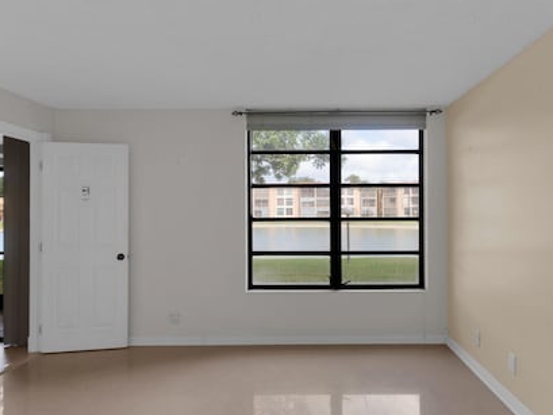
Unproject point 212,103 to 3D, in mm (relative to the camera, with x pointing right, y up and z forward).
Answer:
(-615, 1019, 4831)

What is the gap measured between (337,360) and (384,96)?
2.48 meters

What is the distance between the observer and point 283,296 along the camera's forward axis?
16.6 feet

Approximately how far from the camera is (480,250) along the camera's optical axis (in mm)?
4002

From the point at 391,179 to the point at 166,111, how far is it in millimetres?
2476

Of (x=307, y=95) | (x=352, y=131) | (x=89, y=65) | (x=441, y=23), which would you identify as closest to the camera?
(x=441, y=23)

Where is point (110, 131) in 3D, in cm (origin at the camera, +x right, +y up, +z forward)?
(-171, 78, 516)

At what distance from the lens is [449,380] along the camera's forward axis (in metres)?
3.88

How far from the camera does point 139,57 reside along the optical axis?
344 cm

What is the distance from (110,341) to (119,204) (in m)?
1.38

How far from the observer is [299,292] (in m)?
5.04

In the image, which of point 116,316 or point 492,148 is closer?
point 492,148

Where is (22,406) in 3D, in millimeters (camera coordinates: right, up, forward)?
(-1829, -1438, 3614)

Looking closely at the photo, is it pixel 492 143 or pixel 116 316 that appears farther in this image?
pixel 116 316

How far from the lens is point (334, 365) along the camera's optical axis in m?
4.30

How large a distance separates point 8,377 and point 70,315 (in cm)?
84

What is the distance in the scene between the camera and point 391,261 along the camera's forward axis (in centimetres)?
515

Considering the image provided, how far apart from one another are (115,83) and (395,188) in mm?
2932

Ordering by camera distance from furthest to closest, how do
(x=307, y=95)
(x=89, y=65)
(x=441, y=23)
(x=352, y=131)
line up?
1. (x=352, y=131)
2. (x=307, y=95)
3. (x=89, y=65)
4. (x=441, y=23)

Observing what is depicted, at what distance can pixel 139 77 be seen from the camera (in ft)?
13.0

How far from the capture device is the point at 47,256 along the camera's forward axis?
4955mm

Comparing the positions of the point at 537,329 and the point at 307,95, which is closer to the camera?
the point at 537,329

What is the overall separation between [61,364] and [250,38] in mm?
3440
